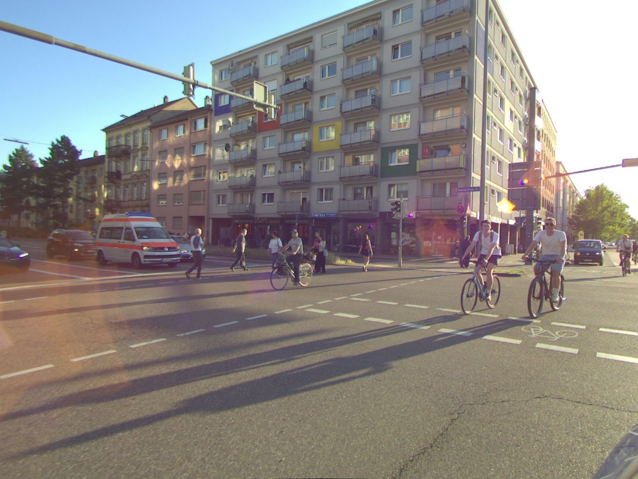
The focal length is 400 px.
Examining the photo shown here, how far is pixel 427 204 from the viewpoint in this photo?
98.2ft

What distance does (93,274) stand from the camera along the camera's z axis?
14838 mm

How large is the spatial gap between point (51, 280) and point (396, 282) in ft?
37.4

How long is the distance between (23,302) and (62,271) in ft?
26.6

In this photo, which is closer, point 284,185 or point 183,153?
point 284,185

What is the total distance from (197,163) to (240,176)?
879 cm

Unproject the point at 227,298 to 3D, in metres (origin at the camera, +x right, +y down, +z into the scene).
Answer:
(-2.13, 1.33, 9.28)

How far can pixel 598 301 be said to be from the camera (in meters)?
8.88

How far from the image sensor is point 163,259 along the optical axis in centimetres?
1740

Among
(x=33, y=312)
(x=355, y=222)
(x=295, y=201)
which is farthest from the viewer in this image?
(x=355, y=222)

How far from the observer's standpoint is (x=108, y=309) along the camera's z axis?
8.13 m

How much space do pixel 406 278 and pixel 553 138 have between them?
206ft

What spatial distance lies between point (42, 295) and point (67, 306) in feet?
7.46

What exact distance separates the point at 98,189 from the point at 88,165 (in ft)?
17.5

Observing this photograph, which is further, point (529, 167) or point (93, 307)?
point (529, 167)

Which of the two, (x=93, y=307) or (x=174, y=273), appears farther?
(x=174, y=273)

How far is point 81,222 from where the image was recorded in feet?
194

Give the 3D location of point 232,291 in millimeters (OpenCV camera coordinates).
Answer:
(-2275, 1329, 10511)

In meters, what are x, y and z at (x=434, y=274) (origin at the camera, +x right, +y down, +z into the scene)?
(4.37, 1.29, 14.91)

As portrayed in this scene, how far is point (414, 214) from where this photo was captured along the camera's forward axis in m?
31.4

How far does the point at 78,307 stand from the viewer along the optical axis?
27.7 ft

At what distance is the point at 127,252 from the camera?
58.5 feet

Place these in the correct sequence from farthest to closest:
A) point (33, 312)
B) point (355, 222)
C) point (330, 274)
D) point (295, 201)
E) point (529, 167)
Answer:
1. point (355, 222)
2. point (295, 201)
3. point (529, 167)
4. point (330, 274)
5. point (33, 312)
